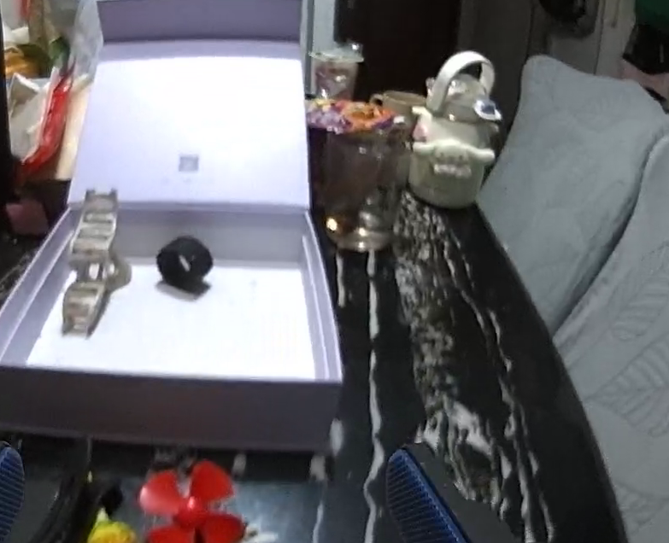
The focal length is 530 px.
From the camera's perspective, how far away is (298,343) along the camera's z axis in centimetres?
39.9

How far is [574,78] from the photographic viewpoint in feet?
2.857

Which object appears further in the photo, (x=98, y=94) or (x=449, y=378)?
(x=98, y=94)

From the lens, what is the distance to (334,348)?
0.321 metres

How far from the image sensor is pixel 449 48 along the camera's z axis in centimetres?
366.0

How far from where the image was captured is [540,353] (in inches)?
17.25

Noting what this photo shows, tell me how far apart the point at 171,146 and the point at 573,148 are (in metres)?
0.660

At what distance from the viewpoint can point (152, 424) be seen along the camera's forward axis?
290 mm

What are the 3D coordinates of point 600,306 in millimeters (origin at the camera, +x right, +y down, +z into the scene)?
(291, 32, 518)

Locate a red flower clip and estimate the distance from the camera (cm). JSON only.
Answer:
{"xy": [187, 508], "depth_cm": 23.5}

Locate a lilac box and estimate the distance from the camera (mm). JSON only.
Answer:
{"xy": [166, 393], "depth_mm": 279}

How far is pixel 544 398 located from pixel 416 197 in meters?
0.363

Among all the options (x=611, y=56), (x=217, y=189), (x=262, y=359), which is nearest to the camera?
(x=262, y=359)

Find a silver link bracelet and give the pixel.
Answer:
(93, 265)

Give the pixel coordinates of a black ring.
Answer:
(184, 265)

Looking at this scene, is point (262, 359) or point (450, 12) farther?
point (450, 12)

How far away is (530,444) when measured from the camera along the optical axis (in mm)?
345

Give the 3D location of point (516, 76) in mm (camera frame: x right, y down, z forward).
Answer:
(1189, -1198, 3011)

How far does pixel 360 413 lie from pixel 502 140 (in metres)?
3.138

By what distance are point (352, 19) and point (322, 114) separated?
3.445m

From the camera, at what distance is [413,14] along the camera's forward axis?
3.550 m

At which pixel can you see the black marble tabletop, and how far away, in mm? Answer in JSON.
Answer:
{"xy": [431, 316], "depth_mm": 461}
